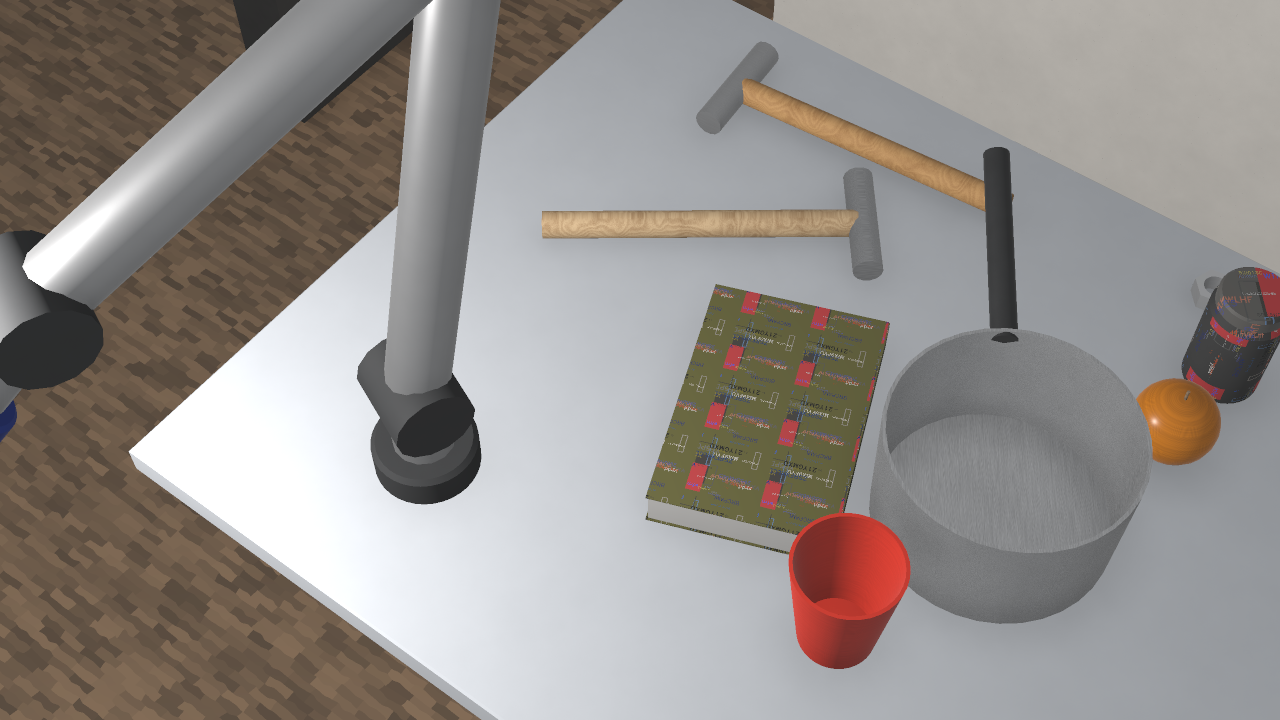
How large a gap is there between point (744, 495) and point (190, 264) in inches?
58.09

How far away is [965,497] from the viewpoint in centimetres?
135.8

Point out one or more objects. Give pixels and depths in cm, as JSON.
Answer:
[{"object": "hammer", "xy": [742, 224], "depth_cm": 150.3}]

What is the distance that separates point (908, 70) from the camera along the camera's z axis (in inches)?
78.15

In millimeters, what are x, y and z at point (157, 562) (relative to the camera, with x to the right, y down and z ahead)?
(-645, 271, 2264)

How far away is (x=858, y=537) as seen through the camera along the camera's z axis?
1247 millimetres

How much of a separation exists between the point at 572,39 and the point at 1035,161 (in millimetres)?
1404

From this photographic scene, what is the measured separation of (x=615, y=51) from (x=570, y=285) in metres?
0.295

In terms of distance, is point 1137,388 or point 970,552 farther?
point 1137,388

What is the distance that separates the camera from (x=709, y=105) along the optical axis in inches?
62.35

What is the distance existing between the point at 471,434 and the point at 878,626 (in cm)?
36.3

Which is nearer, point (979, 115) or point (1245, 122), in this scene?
point (1245, 122)

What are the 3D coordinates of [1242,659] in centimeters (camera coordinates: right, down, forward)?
(45.5, 22.6, 127.9)

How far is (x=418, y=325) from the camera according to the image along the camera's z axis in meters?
1.211

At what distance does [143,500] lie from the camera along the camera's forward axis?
232.0cm

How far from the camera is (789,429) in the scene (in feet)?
4.466

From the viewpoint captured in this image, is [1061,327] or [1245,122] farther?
[1245,122]

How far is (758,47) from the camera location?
1.628 meters
